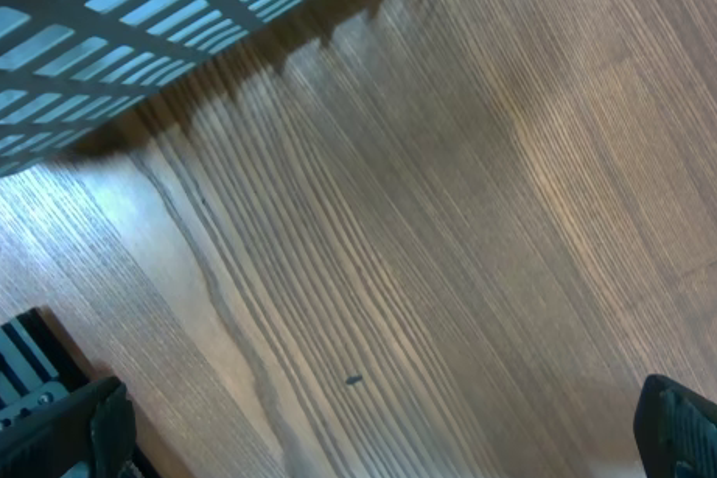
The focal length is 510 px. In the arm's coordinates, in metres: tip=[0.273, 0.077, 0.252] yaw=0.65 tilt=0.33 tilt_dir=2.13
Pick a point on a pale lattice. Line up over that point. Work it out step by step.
Pale lattice: pixel (72, 38)
Going straight down, the gripper lands at: (373, 225)
Offset right in the picture ≈ -0.100 m
Offset up in the picture ≈ 0.083 m
Picture right, in the arm's axes = (cos(yaw), sin(yaw)) = (cos(0.65), sin(0.65)) = (0.796, 0.605)
Picture up, in the arm's axes = (-sin(yaw), cos(yaw)) = (-0.605, 0.796)
Move = offset right × picture right + offset up × picture up = -0.100 × (0.796, 0.605) + 0.083 × (-0.605, 0.796) = (-0.130, 0.006) m
Target = tip + move = (0.273, 0.077) + (-0.130, 0.006) = (0.143, 0.083) m
Length of the move = √((-0.130)² + 0.006²) = 0.130 m
Already lined up (within 0.02 m)? 0.130 ≥ 0.02, so no
